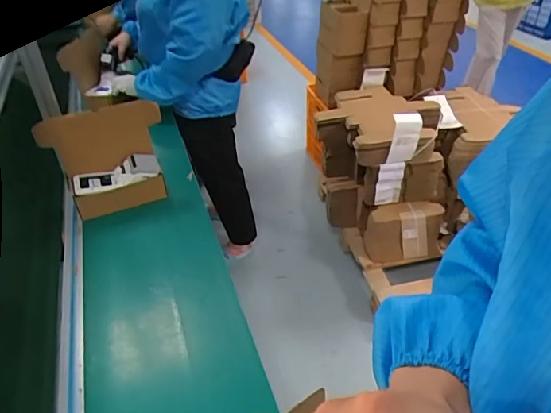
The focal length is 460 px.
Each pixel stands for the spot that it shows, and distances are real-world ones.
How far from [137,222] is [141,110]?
11.03 inches

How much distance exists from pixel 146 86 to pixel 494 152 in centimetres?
143.1

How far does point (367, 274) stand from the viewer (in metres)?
1.911

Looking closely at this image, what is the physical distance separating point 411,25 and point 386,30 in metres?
0.134

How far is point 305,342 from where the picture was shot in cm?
174.5

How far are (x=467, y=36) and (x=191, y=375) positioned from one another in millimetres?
2384

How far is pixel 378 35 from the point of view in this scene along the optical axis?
229.6 cm

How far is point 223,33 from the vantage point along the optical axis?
1489 mm

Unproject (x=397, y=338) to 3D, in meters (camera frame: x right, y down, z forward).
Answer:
(0.094, 0.101, 0.354)

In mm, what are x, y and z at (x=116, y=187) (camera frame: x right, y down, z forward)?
(-400, -47, 1165)

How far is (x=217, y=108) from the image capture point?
172.6cm

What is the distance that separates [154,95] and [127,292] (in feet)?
2.768

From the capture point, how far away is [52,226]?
1.080 meters

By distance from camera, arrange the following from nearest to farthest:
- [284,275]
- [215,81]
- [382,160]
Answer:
[215,81], [382,160], [284,275]

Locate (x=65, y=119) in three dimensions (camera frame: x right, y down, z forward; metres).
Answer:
(-0.518, -0.215, 1.144)

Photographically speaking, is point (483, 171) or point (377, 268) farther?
point (377, 268)

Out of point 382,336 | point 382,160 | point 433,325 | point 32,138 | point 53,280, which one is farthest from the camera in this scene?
point 382,160

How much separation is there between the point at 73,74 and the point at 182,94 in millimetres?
387

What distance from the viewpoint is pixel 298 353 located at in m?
1.705

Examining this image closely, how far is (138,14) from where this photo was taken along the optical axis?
163.4 cm

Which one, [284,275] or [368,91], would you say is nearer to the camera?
[284,275]

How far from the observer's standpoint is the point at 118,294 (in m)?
0.987

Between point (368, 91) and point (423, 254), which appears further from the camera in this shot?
point (368, 91)
